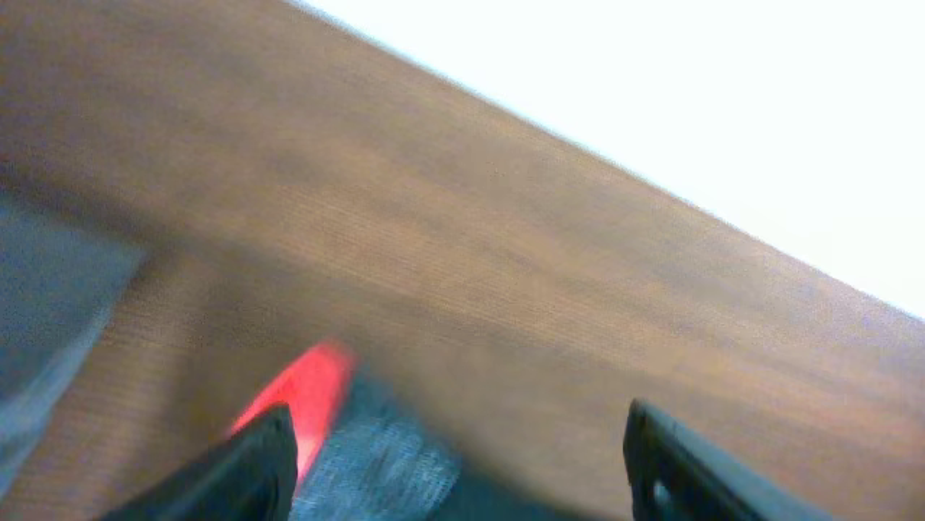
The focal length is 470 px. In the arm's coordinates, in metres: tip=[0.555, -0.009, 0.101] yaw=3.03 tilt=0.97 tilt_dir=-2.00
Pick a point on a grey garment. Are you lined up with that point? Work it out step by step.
Grey garment: pixel (68, 268)
Going straight down, the gripper lands at: (344, 454)
Error right in the image ≈ -0.100 m
Error up in the image ≈ 0.052 m
Image right, in the arm's axes = (cos(yaw), sin(yaw)) = (cos(3.03), sin(3.03)) = (-0.994, 0.111)
Image up, in the arm's axes = (-sin(yaw), cos(yaw)) = (-0.111, -0.994)
Move = error right × image right + error up × image up = -0.100 × (-0.994, 0.111) + 0.052 × (-0.111, -0.994) = (0.094, -0.063) m
New position = tip + move = (0.555, -0.009) + (0.094, -0.063) = (0.649, -0.072) m
Length of the move = √(0.094² + (-0.063)²) = 0.113 m
Lined up (within 0.02 m)? 0.113 ≥ 0.02, so no
